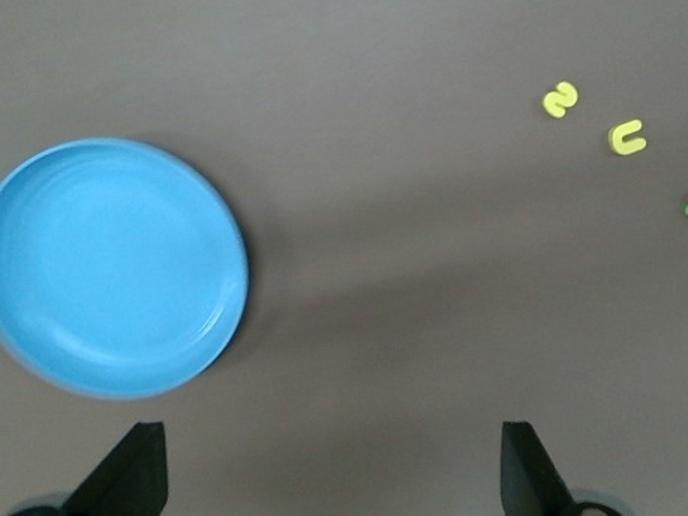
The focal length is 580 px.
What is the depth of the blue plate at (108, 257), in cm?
41.7
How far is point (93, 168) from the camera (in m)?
0.424
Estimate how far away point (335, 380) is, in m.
0.473
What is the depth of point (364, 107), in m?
0.429
